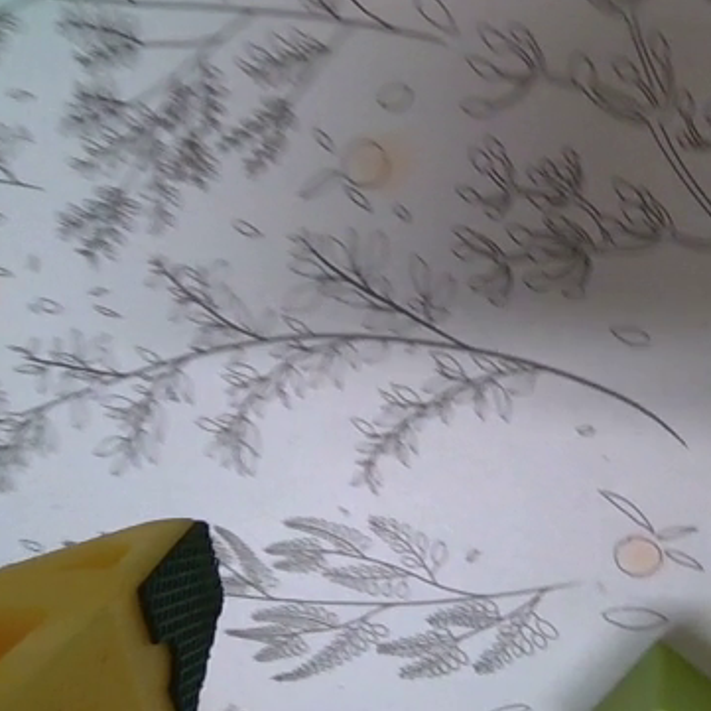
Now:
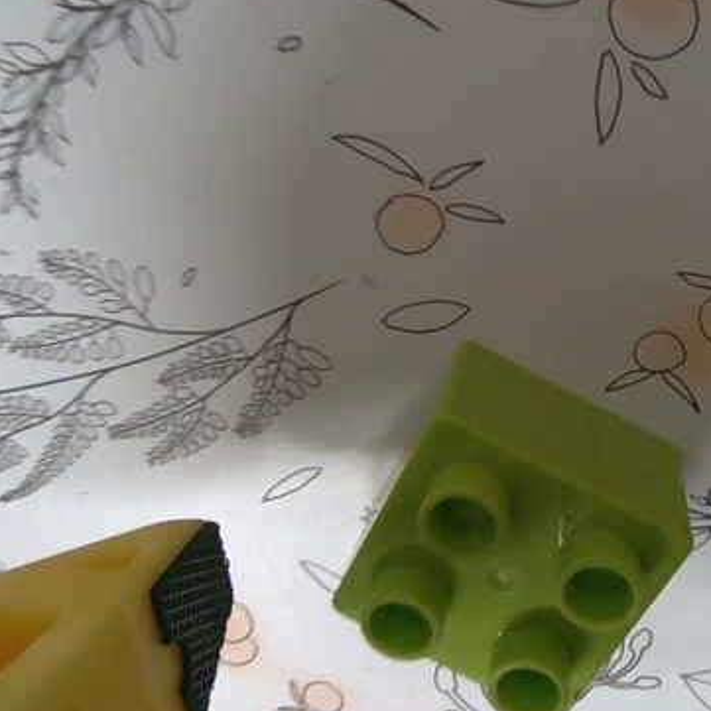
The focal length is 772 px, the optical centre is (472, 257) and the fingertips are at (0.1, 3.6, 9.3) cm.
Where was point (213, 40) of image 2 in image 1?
[535, 416]
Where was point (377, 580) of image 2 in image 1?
out of view
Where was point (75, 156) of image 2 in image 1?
[418, 462]
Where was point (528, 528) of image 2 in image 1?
out of view
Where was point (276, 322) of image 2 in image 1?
[526, 599]
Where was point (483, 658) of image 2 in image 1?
out of view
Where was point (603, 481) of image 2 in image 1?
out of view
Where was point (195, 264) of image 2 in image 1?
[480, 549]
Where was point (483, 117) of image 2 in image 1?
[702, 502]
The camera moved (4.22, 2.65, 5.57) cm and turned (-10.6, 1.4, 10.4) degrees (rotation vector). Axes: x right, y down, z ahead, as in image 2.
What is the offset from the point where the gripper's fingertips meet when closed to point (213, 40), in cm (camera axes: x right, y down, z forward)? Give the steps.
Same point in image 1: (535, 416)
Lens distortion: small
Without the rotation = (535, 416) rotated by (10.6, -1.4, -10.4) degrees = (529, 260)
Disparity in x = 529 - 213 = 316 px
Pixels from centre = 529 - 472 = 57 px
Depth = (focal length * move right - pixels from centre * move ahead) / disparity = (772 * 4.22 - 57 * 5.57) / 316 = (3257.84 - 317.49) / 316 = 2940.35 / 316 = 9.3 cm
Right of the camera = (x - centre x) * depth / focal length = (213 - 472) * 9.3 / 772 = -3.1 cm
Down from the camera = (y - centre y) * depth / focal length = (40 - 257) * 9.3 / 772 = -2.6 cm
From the fingertips = (right, down, depth) - fingertips = (-3.1, -2.6, 9.3) - (0.1, 3.6, 9.3) = (-3.2, -6.2, 0.0) cm
Between the fingers? no
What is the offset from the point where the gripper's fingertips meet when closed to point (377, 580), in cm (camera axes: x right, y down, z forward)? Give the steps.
Same point in image 1: out of view, so can't triangulate
Depth by eye: about 8.8 cm
Right of the camera = (x - centre x) * depth / focal length = (377 - 472) * 8.8 / 772 = -1.1 cm
Down from the camera = (y - centre y) * depth / focal length = (580 - 257) * 8.8 / 772 = 3.7 cm
From the fingertips = (right, down, depth) - fingertips = (-1.1, 3.7, 8.8) - (0.1, 3.6, 9.3) = (-1.2, 0.1, -0.5) cm
Between the fingers? yes
